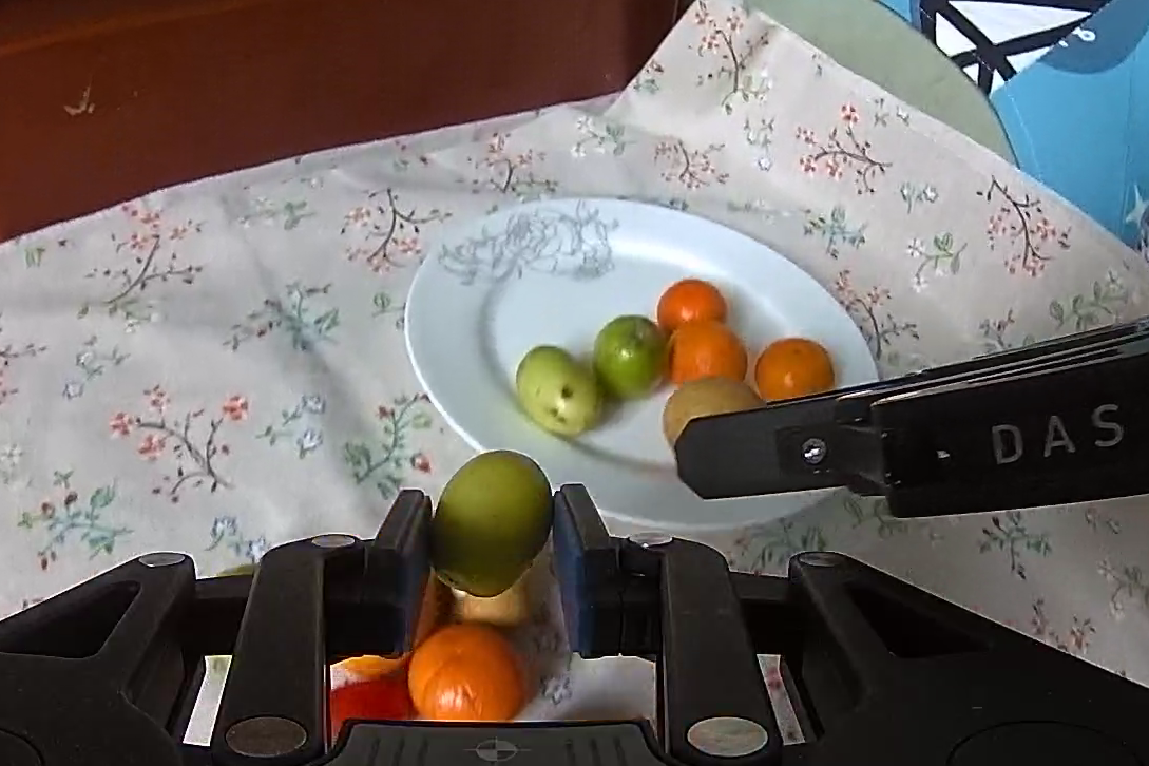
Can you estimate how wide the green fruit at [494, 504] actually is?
Around 2.2 cm.
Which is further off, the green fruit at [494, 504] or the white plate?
The white plate.
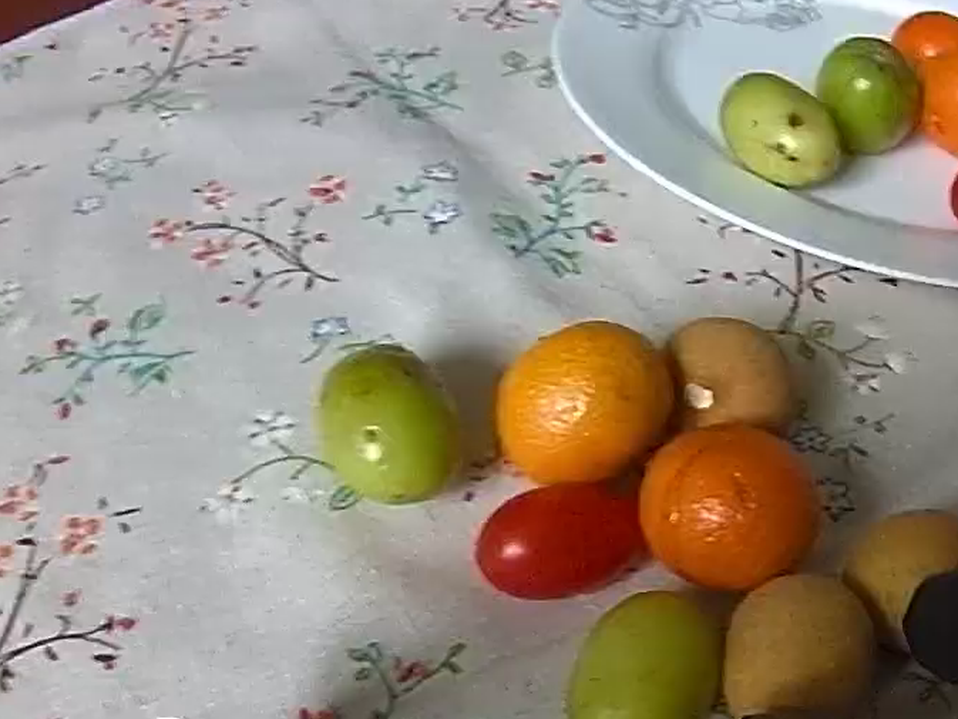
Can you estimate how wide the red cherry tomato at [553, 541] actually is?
Around 2.0 cm.
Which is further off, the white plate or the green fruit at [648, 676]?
The white plate.
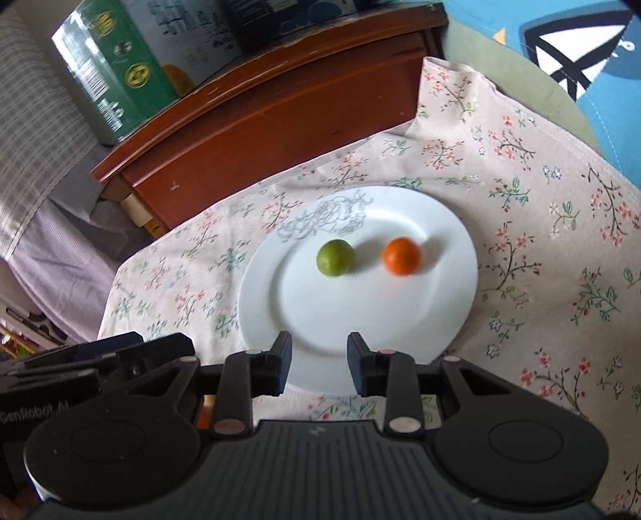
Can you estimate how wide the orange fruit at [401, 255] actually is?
Around 3.0 cm.
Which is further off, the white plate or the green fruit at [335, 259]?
The green fruit.
